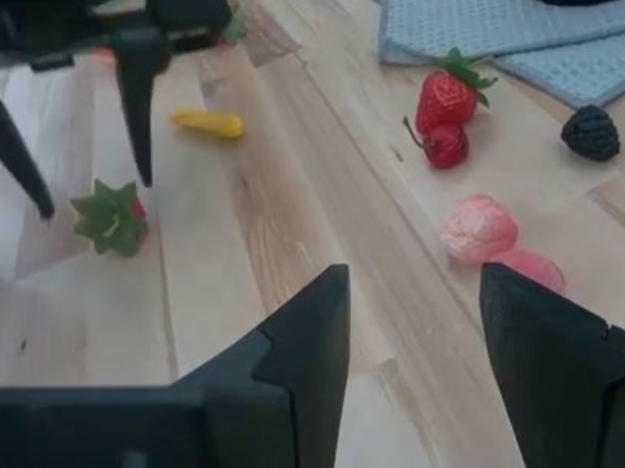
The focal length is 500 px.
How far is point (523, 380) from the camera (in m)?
0.08
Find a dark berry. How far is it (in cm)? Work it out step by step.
Position in the image: (589, 134)
Edges: (572, 116), (612, 156)
Span in pixels = √((612 − 572)² + (156 − 116)²) = 57 px
True span ≈ 2.6 cm
Depth = focal length × true span ÷ span in pixels = 500 × 2.6 ÷ 57 = 22.8 cm
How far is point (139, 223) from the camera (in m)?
0.27
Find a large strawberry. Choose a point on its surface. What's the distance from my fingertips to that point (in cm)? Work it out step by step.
Where the fingertips would meet: pixel (416, 280), depth ≈ 10.9 cm
Large strawberry: pixel (453, 86), depth ≈ 26.1 cm
Forward = object depth − fingertip depth = 26.1 − 10.9 = 15.2 cm
Right of the fingertips ≈ 3.4 cm
Down from the fingertips ≈ -7.6 cm
Straight-line distance = √(forward² + right² + down²) = √(15.2² + 3.4² + (-7.6)²) = 17.3 cm
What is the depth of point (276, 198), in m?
0.28
